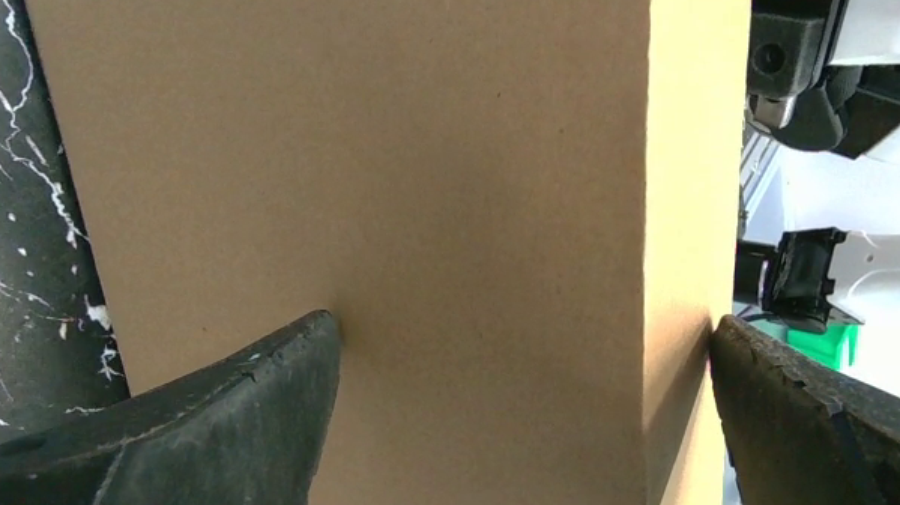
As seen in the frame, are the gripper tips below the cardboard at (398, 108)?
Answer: yes
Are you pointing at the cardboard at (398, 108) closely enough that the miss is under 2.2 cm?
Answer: no
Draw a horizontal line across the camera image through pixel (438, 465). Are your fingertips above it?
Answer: yes
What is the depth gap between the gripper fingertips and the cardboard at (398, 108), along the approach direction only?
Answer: 2.2 cm
